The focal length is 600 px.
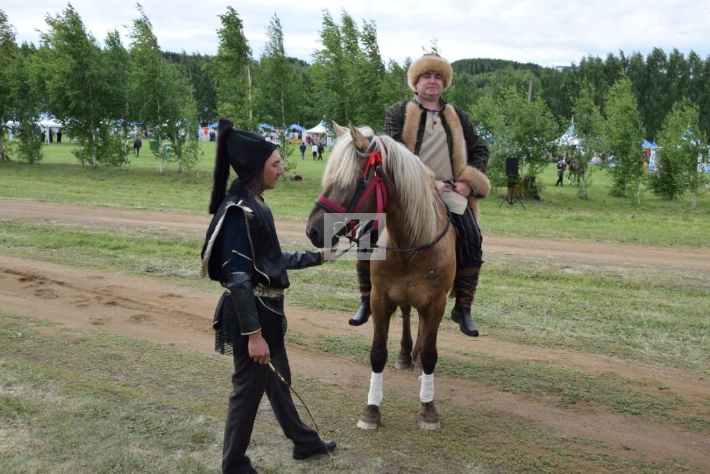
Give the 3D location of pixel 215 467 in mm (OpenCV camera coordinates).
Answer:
(-1028, 1694, 4406)

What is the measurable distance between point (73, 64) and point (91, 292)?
78.4 feet

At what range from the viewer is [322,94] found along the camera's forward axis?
27.1 meters

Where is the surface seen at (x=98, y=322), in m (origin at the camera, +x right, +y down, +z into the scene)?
(-3.25, 1.08, 7.59)

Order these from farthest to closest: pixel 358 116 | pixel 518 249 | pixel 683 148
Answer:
1. pixel 358 116
2. pixel 683 148
3. pixel 518 249

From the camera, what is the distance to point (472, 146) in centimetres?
575

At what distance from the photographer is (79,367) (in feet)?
20.2

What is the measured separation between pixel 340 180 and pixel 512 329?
454cm

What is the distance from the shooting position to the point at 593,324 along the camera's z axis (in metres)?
8.05

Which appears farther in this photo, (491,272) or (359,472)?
(491,272)

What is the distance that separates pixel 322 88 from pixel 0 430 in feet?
77.8

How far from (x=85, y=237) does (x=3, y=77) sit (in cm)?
2477

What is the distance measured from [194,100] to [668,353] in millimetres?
28254

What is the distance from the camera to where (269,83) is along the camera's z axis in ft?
92.4

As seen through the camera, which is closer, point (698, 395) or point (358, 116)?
point (698, 395)

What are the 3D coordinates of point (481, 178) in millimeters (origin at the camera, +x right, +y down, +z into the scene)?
(1171, -546, 5543)

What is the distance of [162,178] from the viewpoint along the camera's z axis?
2855cm

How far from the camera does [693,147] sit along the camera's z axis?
2188 centimetres

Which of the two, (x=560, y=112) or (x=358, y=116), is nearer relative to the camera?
(x=358, y=116)

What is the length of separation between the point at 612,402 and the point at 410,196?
2.95 meters

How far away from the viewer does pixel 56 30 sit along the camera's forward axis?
2891 centimetres

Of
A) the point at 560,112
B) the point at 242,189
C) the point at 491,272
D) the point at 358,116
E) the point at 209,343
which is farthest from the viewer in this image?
the point at 560,112

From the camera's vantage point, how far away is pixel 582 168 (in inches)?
977
